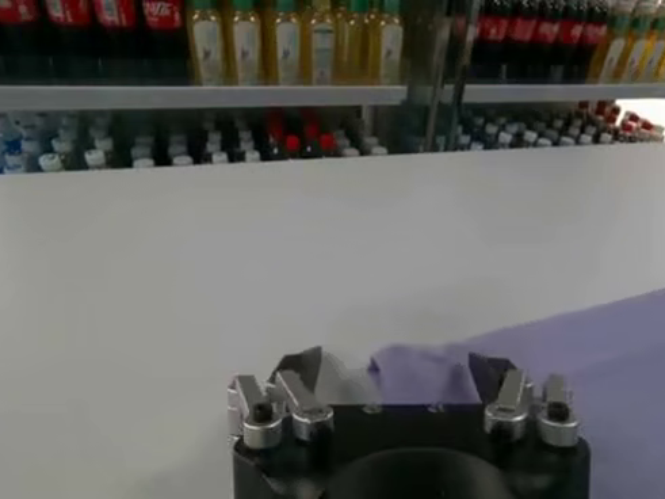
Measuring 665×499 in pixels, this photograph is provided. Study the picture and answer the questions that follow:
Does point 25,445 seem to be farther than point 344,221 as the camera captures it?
No

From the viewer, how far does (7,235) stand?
1.011 ft

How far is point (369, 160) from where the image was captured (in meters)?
0.43

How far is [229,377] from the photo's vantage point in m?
0.23

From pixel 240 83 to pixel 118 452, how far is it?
80.5 centimetres

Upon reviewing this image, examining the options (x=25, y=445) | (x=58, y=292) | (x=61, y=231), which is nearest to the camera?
(x=25, y=445)

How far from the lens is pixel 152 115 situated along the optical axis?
1043 millimetres

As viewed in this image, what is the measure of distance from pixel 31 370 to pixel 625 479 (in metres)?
0.28

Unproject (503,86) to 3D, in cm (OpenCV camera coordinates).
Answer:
(40.3, -38.4, 101.5)

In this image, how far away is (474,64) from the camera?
1003mm

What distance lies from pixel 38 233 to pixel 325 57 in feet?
2.35

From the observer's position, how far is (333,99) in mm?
919

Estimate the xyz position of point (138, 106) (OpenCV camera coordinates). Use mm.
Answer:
(-350, -260, 837)

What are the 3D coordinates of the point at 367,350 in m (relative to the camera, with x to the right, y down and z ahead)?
(0.020, 0.055, 0.242)

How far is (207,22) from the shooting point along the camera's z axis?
2.651ft

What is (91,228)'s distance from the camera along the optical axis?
0.32m

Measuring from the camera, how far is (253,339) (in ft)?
0.80

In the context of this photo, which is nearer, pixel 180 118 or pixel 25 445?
pixel 25 445

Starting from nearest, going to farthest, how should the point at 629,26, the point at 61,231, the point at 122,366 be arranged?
the point at 122,366 → the point at 61,231 → the point at 629,26

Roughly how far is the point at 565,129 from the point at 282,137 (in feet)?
2.82

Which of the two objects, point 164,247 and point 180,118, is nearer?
point 164,247

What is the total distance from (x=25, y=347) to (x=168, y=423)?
9.1 centimetres

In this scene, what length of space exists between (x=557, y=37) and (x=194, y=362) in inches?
44.92
